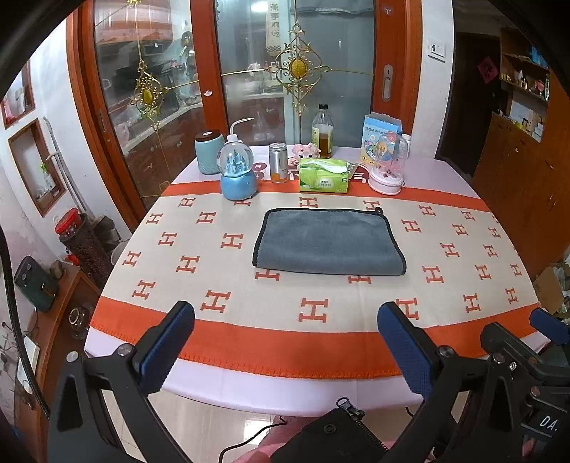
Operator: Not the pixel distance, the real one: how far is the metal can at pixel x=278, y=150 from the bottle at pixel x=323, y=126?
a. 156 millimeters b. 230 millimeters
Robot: b
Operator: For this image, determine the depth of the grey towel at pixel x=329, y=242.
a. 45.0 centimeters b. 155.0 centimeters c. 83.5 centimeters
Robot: a
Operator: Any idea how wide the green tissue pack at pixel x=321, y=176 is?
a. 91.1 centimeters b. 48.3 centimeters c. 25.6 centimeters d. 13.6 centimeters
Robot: d
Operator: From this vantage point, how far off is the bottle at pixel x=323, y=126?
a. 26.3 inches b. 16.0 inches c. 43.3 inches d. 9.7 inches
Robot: a
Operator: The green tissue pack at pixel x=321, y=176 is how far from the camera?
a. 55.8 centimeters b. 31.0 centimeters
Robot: a
